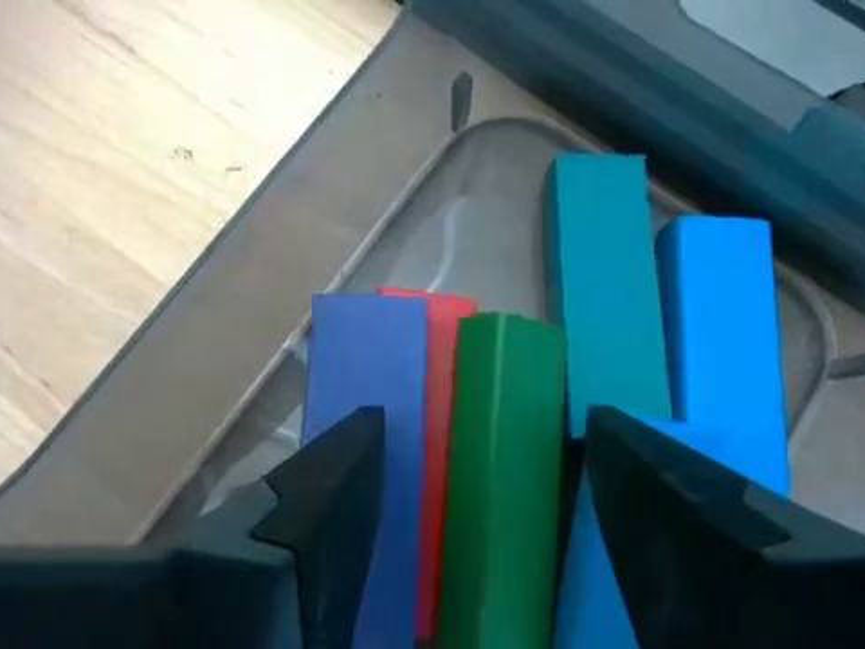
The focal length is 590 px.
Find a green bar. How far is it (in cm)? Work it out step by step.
Pixel: (507, 473)
Endpoints: (448, 479), (562, 488)
Span in pixels = sqrt((562 - 448)**2 + (488 - 479)**2) = 114 px
Physical span ~ 2.3 cm
Distance = focal length * physical span / span in pixels = 590 * 2.3 / 114 = 11.9 cm
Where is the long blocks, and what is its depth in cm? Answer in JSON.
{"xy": [608, 287], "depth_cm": 13.7}
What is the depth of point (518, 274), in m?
0.159
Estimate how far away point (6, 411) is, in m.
0.148
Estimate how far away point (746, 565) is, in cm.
6.0
